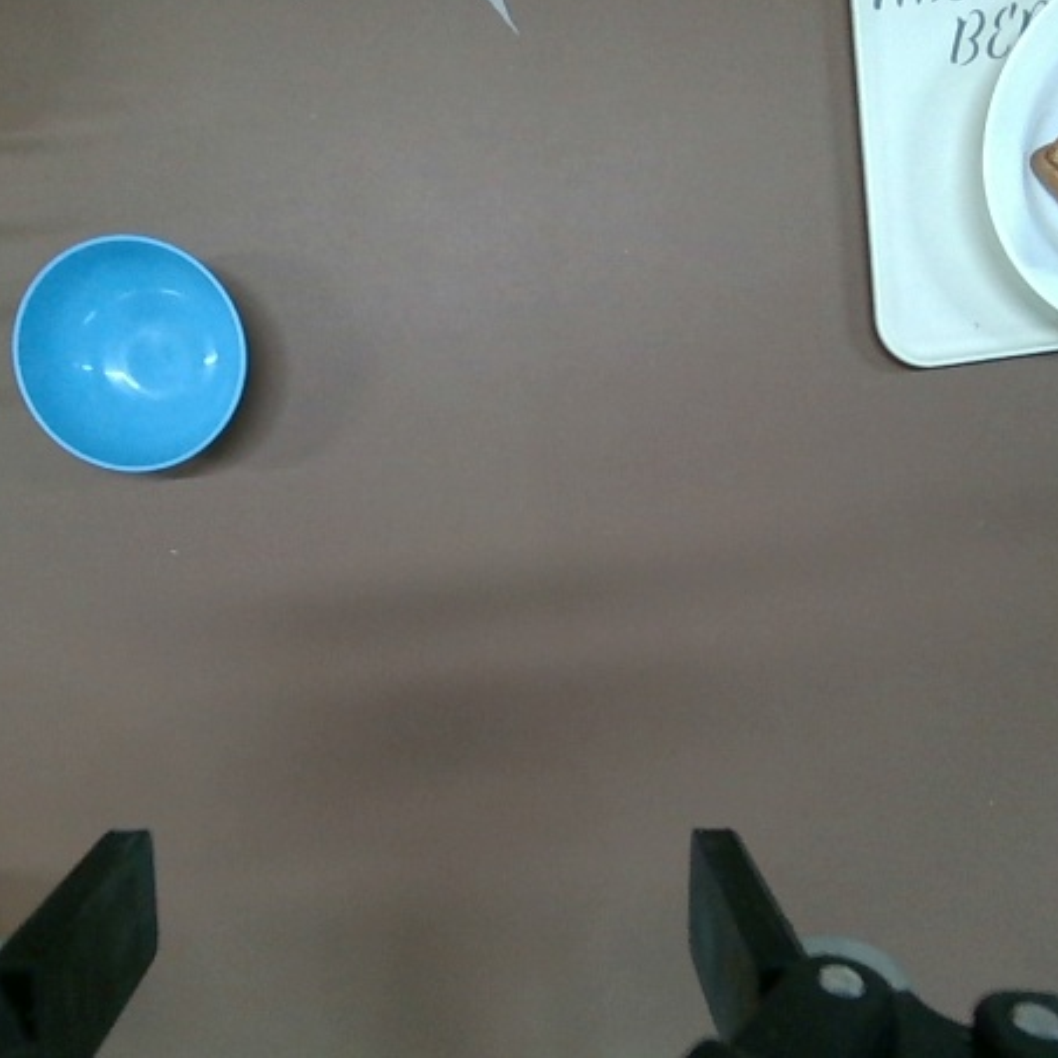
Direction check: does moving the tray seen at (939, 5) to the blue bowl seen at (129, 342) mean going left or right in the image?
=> Left
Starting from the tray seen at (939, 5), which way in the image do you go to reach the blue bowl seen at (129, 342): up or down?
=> Down
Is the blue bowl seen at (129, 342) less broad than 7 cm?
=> No
